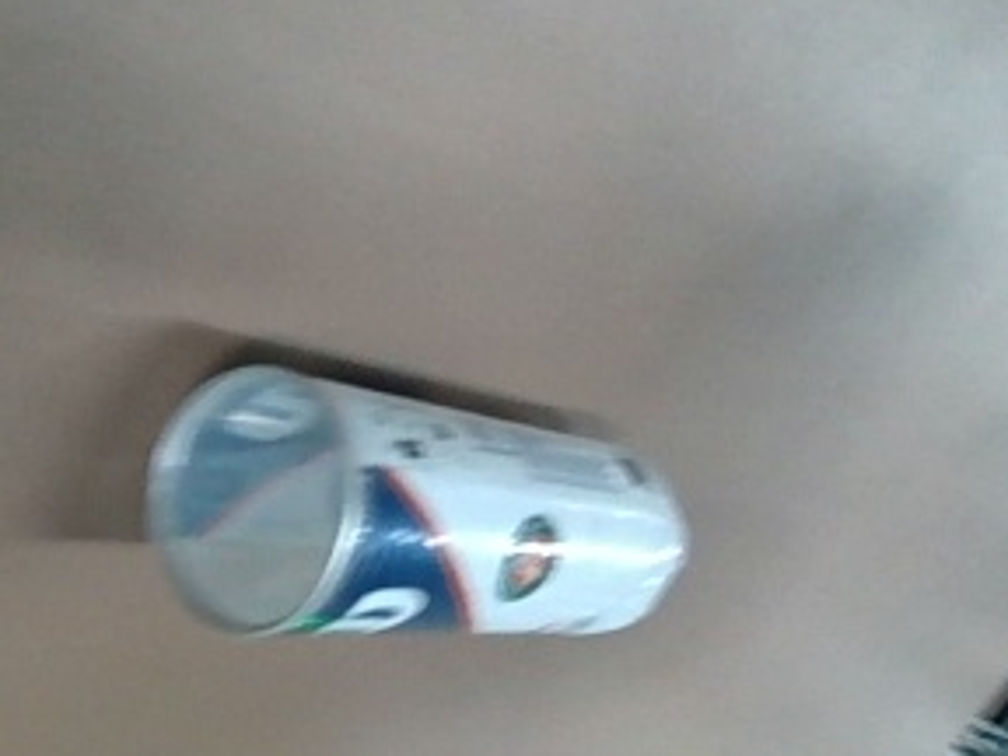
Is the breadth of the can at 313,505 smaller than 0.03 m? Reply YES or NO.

NO.

